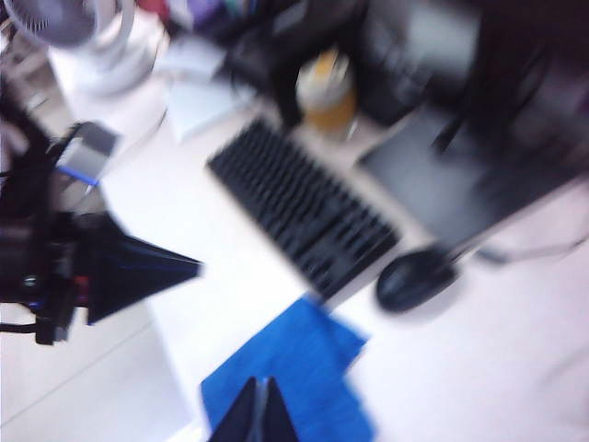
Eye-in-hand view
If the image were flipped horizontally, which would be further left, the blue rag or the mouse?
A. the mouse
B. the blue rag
A
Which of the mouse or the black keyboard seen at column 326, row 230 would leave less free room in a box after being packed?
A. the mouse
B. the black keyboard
B
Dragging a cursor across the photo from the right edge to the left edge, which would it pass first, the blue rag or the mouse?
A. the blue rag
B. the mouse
B
